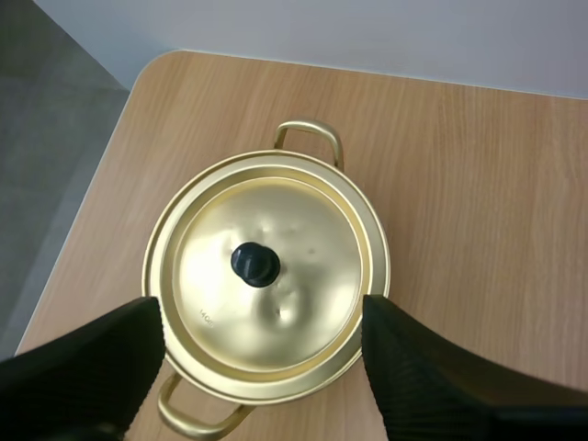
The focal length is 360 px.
distance from camera to the round gold lid located at (303, 231):
24.7 cm
the point at (29, 96) observed depth:
140.7 cm
direct distance the round gold lid located at (303, 231)–the point at (29, 96):
166.2 cm
straight-line distance the point at (361, 262) to the point at (123, 58):
41.5 cm
nearer item, the point at (196, 18) vs the point at (367, 265):
the point at (367, 265)
greater camera distance (the point at (378, 82), the point at (472, 17)):
the point at (378, 82)
distance camera to the point at (123, 58):
45.2 cm
